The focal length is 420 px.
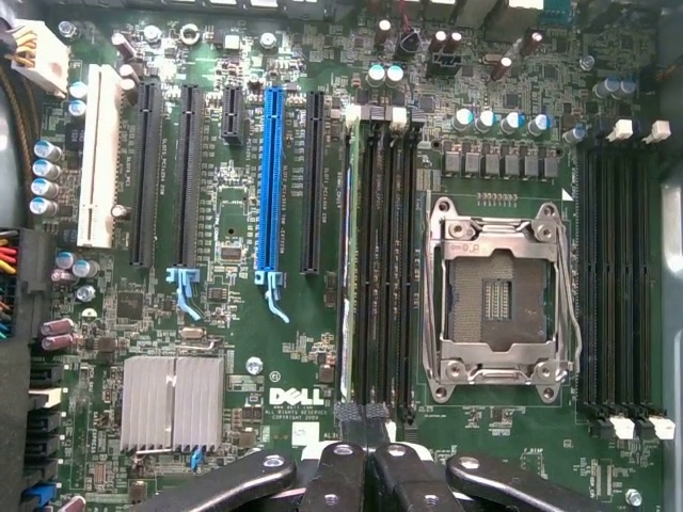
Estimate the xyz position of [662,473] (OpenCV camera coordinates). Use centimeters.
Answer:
(16.8, 11.1, 21.7)

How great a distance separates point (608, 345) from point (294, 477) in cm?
19.5

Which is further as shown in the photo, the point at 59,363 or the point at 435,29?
the point at 435,29

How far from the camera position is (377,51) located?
21.9cm

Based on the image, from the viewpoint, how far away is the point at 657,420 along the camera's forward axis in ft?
0.669

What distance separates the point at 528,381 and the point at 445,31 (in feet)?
0.612

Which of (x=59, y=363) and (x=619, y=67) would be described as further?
(x=619, y=67)

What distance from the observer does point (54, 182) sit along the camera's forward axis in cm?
20.4

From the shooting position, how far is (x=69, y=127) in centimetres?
20.3

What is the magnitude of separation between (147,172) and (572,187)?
0.217m

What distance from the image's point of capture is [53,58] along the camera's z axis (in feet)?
0.645

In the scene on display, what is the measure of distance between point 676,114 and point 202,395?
27.9 centimetres

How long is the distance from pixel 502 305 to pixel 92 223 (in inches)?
7.93

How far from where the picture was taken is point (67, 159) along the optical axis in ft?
0.675

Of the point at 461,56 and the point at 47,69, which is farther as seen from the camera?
the point at 461,56

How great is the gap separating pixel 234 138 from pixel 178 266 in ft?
0.222

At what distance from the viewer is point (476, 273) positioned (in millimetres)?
213

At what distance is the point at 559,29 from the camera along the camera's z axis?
0.743 feet

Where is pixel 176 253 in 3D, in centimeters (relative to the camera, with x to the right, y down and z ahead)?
(-7.9, -0.4, 20.1)

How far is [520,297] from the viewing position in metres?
0.214

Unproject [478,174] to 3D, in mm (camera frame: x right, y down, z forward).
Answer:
(71, -45, 217)
